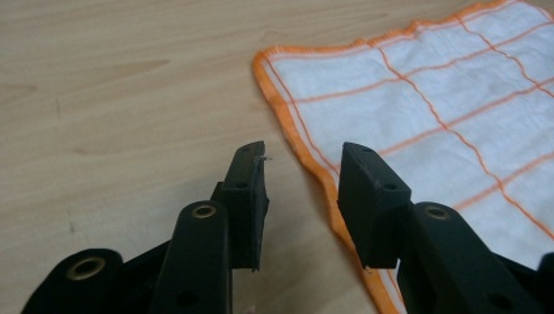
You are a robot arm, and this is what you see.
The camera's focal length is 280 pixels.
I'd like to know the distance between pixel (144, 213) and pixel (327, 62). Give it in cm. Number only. 14.5
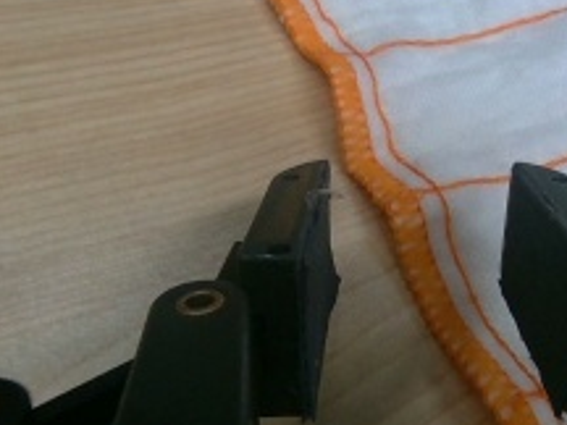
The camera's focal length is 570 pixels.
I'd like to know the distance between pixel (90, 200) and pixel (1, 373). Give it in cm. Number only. 3.5
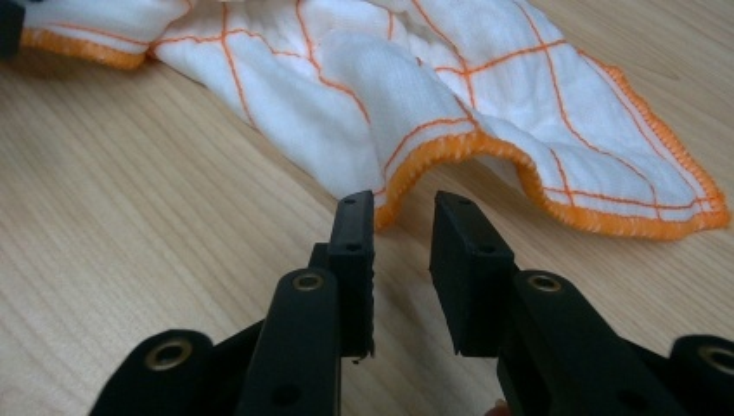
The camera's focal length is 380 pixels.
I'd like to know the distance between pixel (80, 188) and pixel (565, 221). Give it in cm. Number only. 16.3
